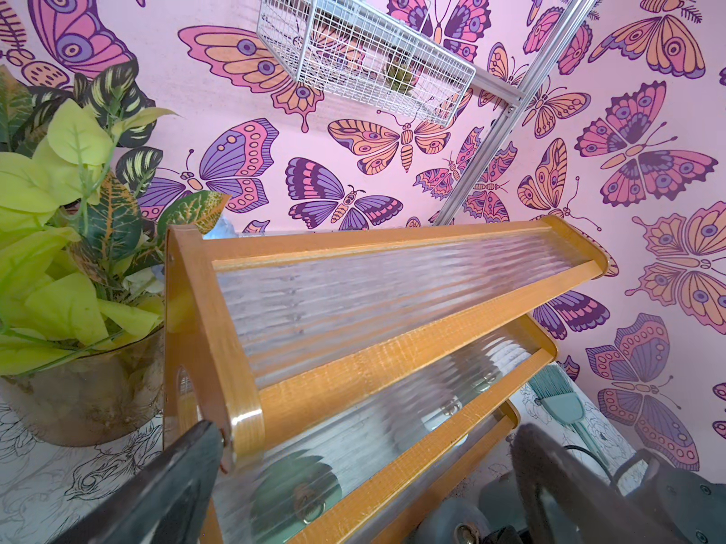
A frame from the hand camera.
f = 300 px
- point column 552, row 143 depth value: 71 centimeters
- point column 414, row 154 distance from lens: 73 centimeters
- point column 583, row 326 depth estimate: 70 centimeters
